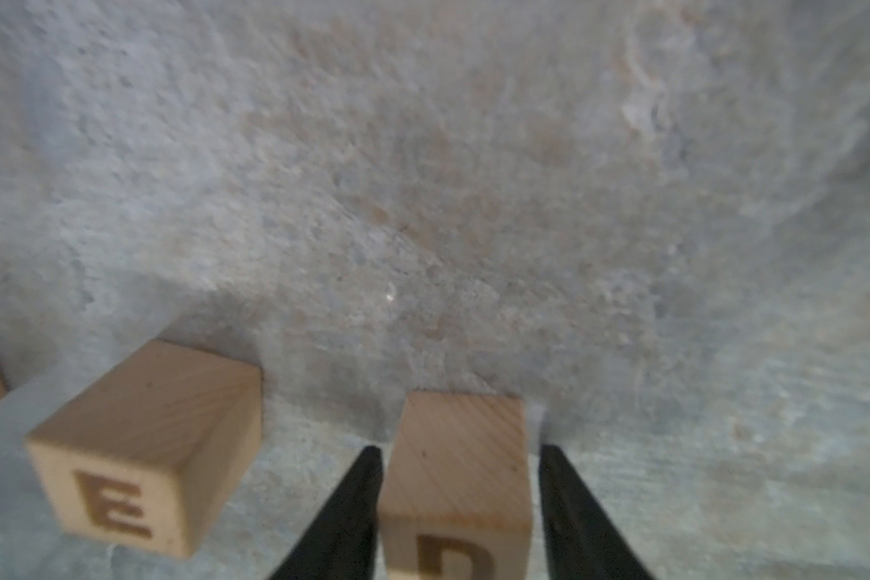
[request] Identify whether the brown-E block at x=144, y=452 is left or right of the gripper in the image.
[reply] left
